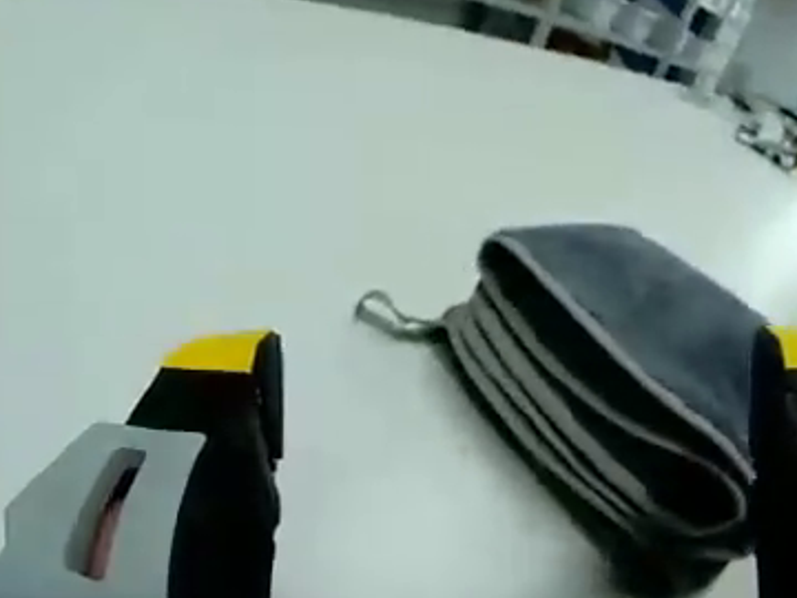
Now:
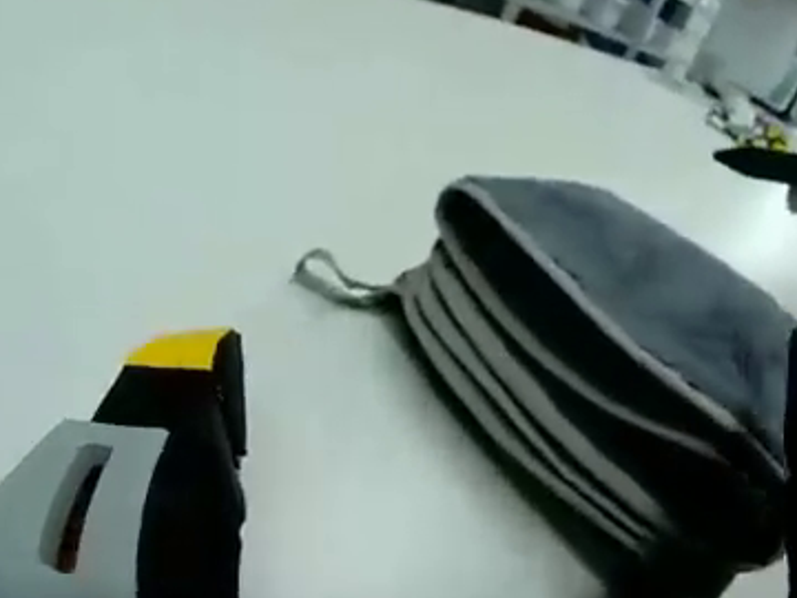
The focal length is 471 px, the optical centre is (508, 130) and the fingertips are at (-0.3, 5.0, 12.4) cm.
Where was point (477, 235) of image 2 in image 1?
[513, 282]
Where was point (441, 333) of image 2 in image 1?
[484, 363]
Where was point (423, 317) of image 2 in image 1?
[468, 349]
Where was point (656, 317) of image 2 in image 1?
[663, 346]
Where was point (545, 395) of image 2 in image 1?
[573, 416]
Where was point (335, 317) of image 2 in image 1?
[390, 348]
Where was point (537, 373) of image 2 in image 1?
[566, 397]
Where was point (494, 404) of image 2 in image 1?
[527, 423]
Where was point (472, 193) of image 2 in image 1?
[508, 246]
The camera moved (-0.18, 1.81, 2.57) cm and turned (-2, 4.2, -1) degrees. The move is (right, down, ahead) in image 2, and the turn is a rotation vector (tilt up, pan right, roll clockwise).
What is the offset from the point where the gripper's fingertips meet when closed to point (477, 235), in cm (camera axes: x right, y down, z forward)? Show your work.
Match in image 1: (513, 282)
Lens distortion: too large to triangulate
Estimated depth ≈ 17.0 cm
Right of the camera = (x - centre x) * depth / focal length = (477 - 508) * 17.0 / 471 = -1.1 cm
Down from the camera = (y - centre y) * depth / focal length = (235 - 130) * 17.0 / 471 = 3.8 cm
Offset = (right, down, depth) - fingertips = (-1.1, 3.8, 17.0) - (-0.3, 5.0, 12.4) = (-0.8, -1.2, 4.6) cm
Would the fingertips close on that exact spot? no
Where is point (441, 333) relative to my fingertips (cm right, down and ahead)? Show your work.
Match in image 1: (484, 363)
Lens distortion: too large to triangulate
Estimated depth ≈ 16.3 cm
Right of the camera ≈ -2.5 cm
Down from the camera ≈ 7.6 cm
Offset = (right, down, depth) - fingertips = (-2.5, 7.6, 16.3) - (-0.3, 5.0, 12.4) = (-2.2, 2.6, 3.9) cm
Would the fingertips close on that exact spot? no
